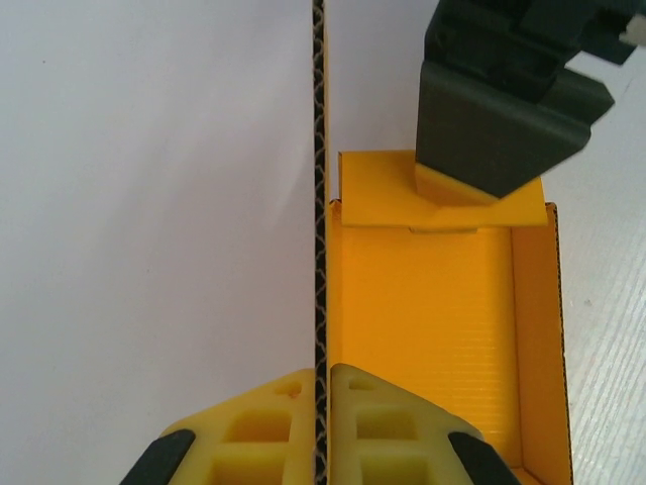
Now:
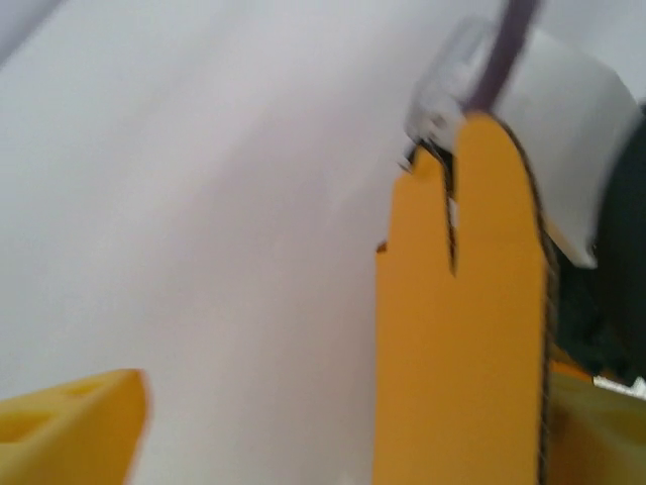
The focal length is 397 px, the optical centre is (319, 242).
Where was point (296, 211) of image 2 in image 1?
[247, 165]
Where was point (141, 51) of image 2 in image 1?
[58, 27]
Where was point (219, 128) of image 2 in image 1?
[154, 94]
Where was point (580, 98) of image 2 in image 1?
out of view
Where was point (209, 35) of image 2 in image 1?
out of view
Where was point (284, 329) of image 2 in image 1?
[256, 290]
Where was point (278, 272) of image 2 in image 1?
[240, 232]
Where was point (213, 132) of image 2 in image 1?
[148, 100]
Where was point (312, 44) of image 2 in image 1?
out of view
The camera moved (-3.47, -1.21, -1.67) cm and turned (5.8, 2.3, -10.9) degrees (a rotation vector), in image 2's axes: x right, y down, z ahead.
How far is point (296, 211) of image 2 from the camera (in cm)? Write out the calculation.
Same point in image 1: (247, 165)
Lens distortion: small
With the camera's turn undone = (247, 165) rotated by (-5.8, -2.3, 10.9) degrees = (244, 192)
Parallax in x = 244 - 296 = -52 px
Pixels from centre = 244 - 319 = -75 px
Depth = (focal length * move right - pixels from centre * move ahead) / parallax = (397 * (-3.47) - (-75) * (-1.67)) / (-52) = (-1377.59 - 125.25) / (-52) = -1502.84 / (-52) = 28.9 cm
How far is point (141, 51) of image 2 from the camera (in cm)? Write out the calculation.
Same point in image 1: (58, 27)
Lens distortion: small
With the camera's turn undone = (58, 27) rotated by (-5.8, -2.3, 10.9) degrees = (90, 27)
Parallax in x = 90 - 141 = -51 px
Pixels from centre = 90 - 319 = -229 px
Depth = (focal length * move right - pixels from centre * move ahead) / parallax = (397 * (-3.47) - (-229) * (-1.67)) / (-51) = (-1377.59 - 382.43) / (-51) = -1760.02 / (-51) = 34.5 cm
